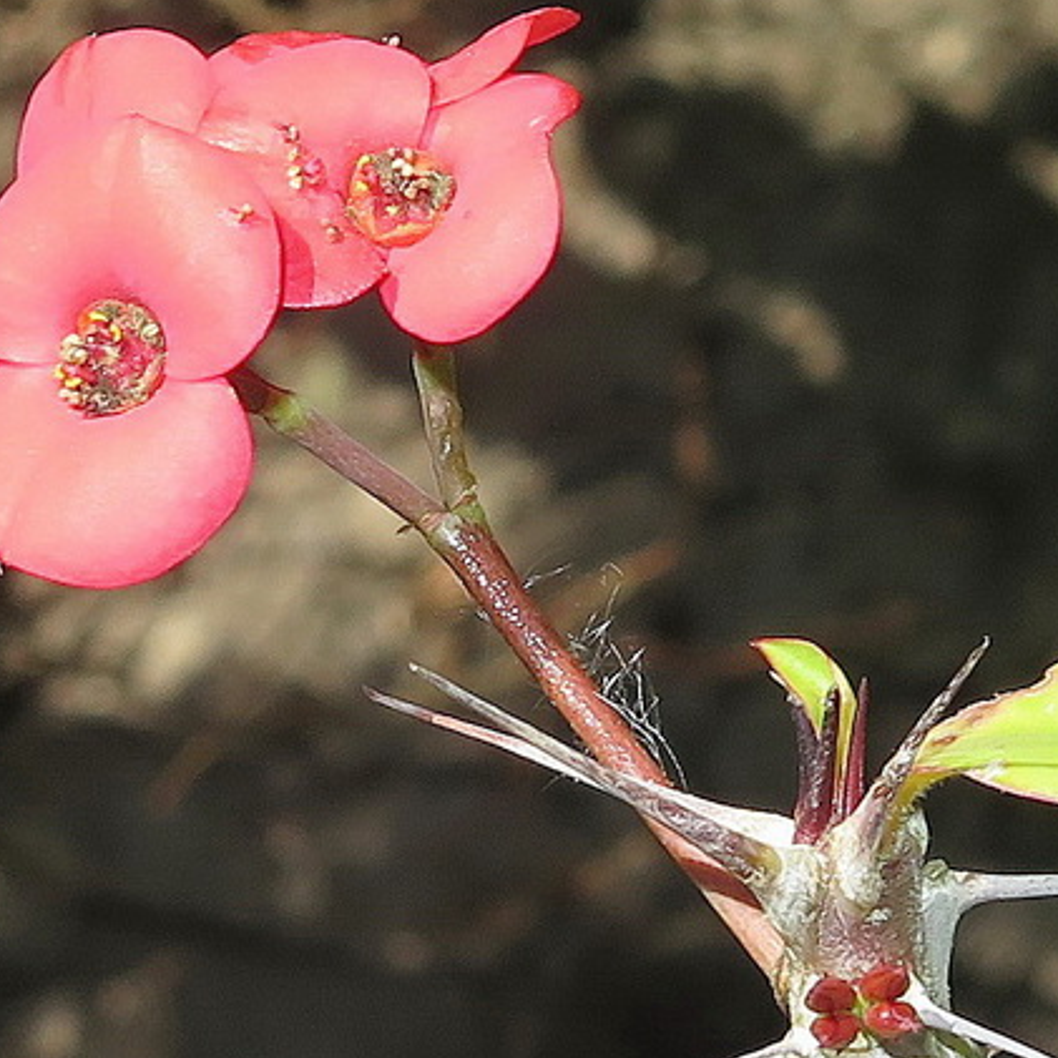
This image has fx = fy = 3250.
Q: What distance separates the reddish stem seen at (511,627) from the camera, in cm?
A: Seen from the camera, the reddish stem seen at (511,627) lies at a depth of 14.0 cm.
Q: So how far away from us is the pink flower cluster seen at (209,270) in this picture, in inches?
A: The distance between the lens and the pink flower cluster seen at (209,270) is 5.6 in.
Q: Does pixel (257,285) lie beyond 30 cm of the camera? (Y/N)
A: N
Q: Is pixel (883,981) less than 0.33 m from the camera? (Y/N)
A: Y
